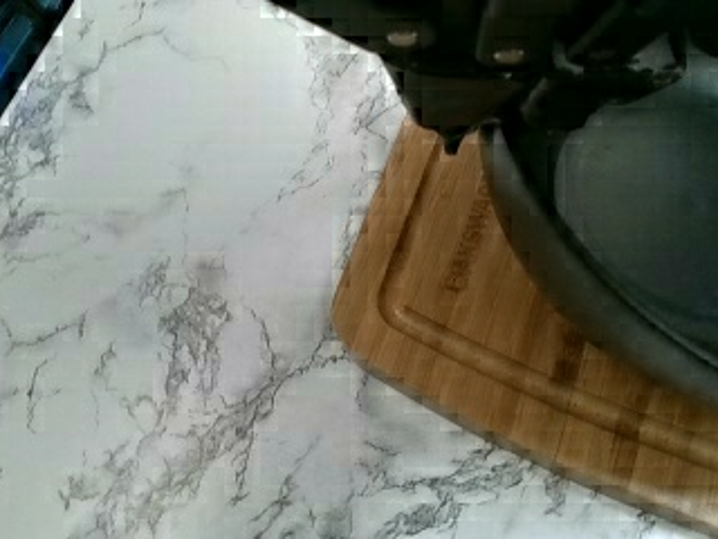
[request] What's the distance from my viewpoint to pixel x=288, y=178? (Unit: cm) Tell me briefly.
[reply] The range from the camera to pixel x=288, y=178 is 29 cm.
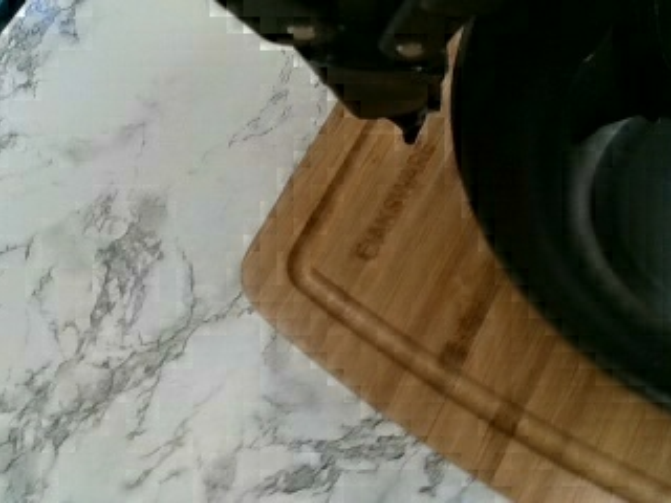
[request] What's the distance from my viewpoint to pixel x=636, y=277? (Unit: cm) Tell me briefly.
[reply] The range from the camera to pixel x=636, y=277 is 20 cm.
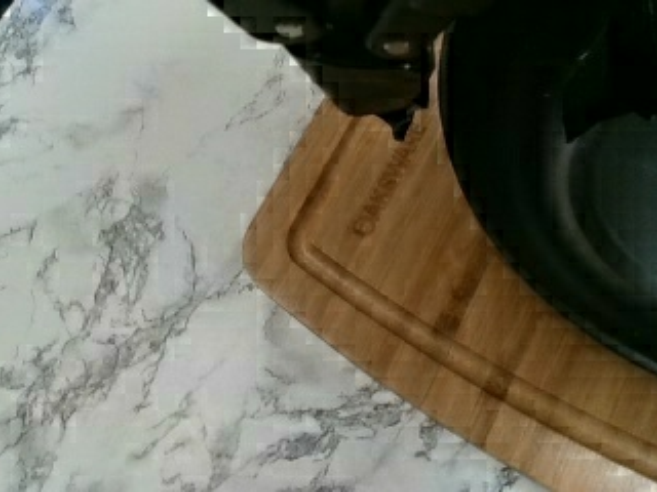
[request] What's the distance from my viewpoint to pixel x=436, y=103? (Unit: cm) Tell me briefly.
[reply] The range from the camera to pixel x=436, y=103 is 24 cm.
